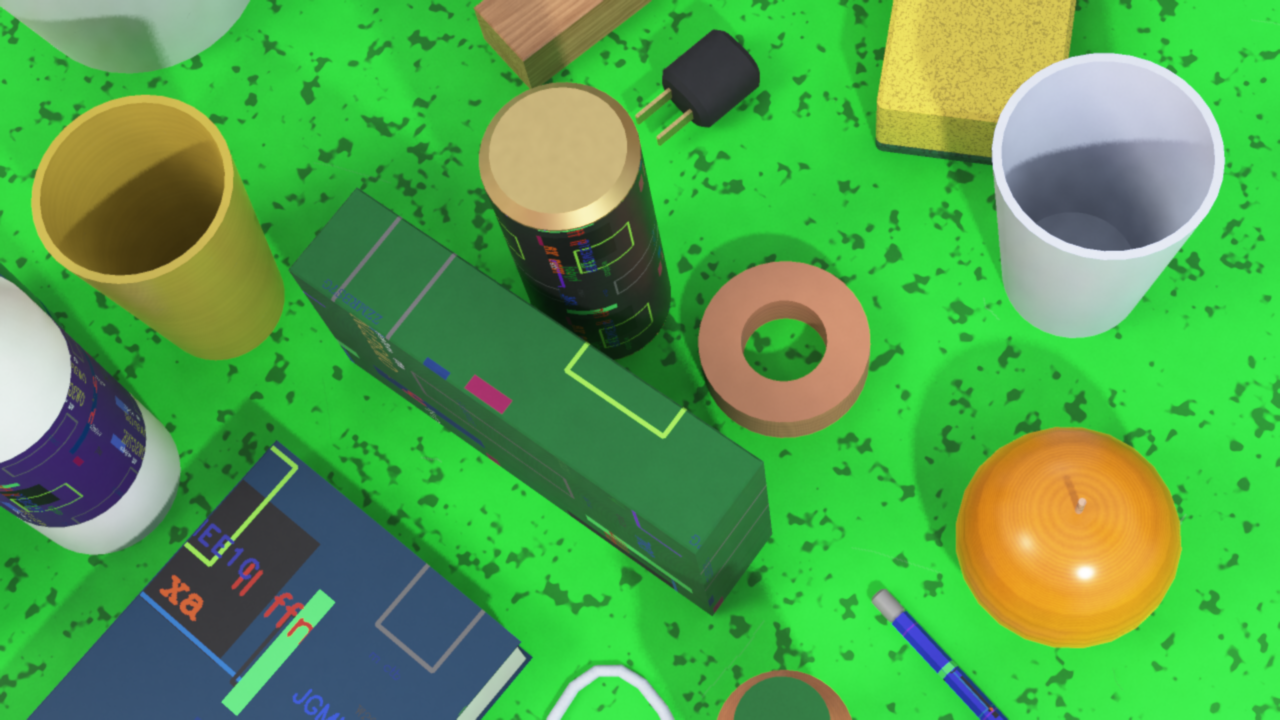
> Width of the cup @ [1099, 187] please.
roughly 73 millimeters
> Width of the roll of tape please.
roughly 63 millimeters
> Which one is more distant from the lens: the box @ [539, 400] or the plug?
The plug.
